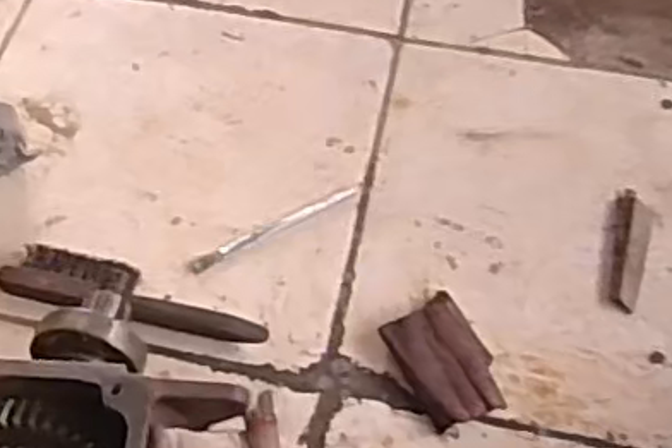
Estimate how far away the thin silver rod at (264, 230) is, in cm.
88.4
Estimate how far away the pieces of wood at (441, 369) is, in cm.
79.6
